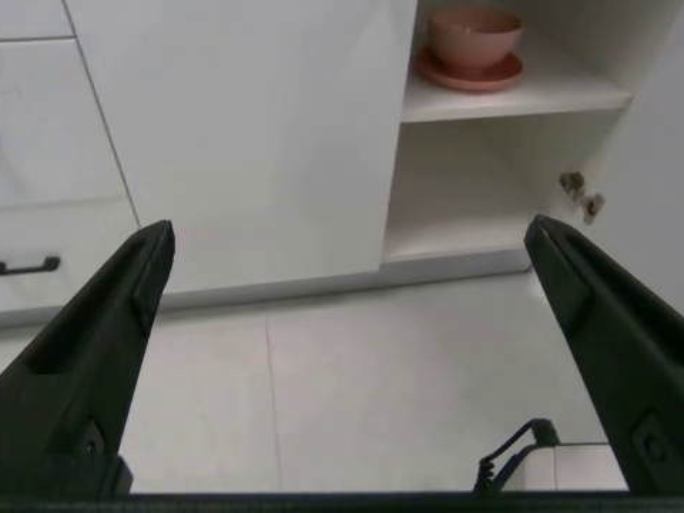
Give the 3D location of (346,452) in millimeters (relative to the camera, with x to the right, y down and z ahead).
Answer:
(9, 309, 737)

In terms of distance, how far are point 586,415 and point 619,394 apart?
822 mm

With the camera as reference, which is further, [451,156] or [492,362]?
[451,156]

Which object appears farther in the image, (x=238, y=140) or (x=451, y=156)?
(x=451, y=156)

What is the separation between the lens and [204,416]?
2.504 feet

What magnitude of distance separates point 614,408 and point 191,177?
0.638 metres

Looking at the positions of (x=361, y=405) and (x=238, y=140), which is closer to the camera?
(x=238, y=140)

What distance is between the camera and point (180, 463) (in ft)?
2.322

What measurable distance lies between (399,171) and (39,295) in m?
0.730

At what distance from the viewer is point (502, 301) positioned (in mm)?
967

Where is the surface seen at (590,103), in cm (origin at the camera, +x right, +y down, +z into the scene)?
(38.4, -23.6, 74.8)

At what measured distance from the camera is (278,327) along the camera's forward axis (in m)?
0.893

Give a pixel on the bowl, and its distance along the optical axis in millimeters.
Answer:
[473,34], 706 millimeters

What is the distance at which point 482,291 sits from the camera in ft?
3.224

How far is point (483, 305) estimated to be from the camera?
95.5cm

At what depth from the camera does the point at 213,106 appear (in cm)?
59.8

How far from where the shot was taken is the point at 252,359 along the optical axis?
0.843m

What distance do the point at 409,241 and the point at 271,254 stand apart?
275 millimetres
